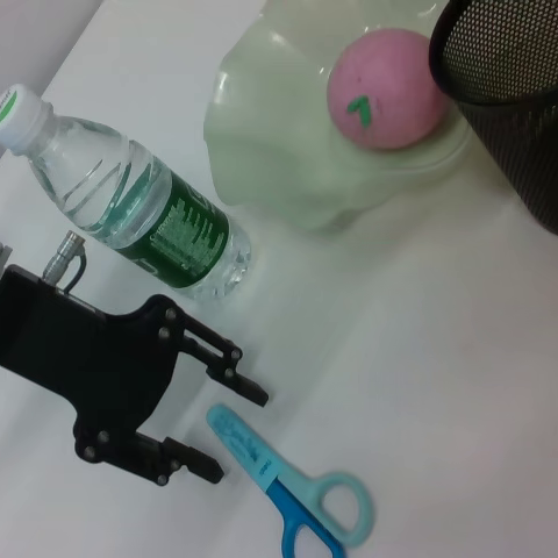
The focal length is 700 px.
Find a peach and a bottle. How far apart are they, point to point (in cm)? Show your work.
Peach: pixel (388, 88), depth: about 37.0 cm
Bottle: pixel (135, 204), depth: about 39.1 cm
Gap in the image plane: about 14.6 cm
Depth gap = 39.1 - 37.0 = 2.1 cm
Straight-line distance = sqrt(gap in the image plane^2 + depth gap^2) = sqrt(14.6^2 + 2.1^2) = 14.8 cm
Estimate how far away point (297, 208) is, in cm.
38.4
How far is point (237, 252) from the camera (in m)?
0.442
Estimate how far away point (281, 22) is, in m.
0.472
